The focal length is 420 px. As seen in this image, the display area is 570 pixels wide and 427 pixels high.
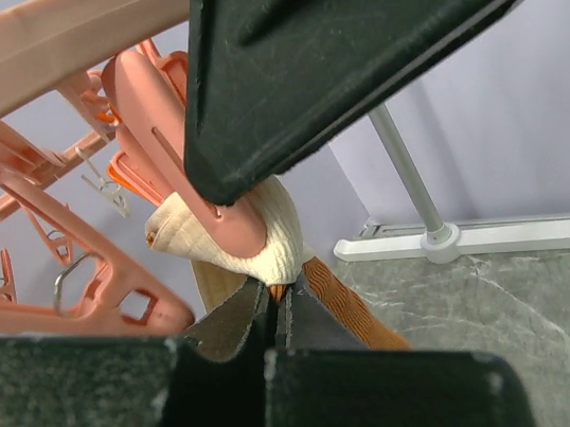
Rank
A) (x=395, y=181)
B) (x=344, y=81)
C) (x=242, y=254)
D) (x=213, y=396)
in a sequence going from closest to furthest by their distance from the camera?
1. (x=213, y=396)
2. (x=344, y=81)
3. (x=242, y=254)
4. (x=395, y=181)

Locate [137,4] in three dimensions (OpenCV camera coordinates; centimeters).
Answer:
(-3.5, -5.0, 10.0)

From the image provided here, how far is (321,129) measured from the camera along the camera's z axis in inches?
2.97

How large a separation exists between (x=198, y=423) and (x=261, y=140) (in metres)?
0.052

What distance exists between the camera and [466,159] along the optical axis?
0.599 m

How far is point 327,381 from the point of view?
0.103 ft

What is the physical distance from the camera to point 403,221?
0.752 m

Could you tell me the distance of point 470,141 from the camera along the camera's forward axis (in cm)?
57.7

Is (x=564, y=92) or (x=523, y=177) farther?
(x=523, y=177)

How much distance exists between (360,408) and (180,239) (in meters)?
0.097

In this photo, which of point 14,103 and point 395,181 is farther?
point 395,181

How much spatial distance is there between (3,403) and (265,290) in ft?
0.264

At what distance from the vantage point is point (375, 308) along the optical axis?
57.5 centimetres

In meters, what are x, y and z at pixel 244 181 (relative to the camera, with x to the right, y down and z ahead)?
(-0.008, -0.007, 0.086)

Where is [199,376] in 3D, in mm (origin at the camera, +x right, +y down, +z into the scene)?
(-9, 16, 42)

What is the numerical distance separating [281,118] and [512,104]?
53.6cm

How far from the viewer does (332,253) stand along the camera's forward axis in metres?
0.714

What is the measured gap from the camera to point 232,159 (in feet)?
0.282

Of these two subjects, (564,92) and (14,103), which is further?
(564,92)

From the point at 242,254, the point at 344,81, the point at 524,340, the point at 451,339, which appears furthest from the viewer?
the point at 451,339

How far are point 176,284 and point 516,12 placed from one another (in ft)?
1.660

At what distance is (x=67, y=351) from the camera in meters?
0.034

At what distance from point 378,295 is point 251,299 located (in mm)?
521
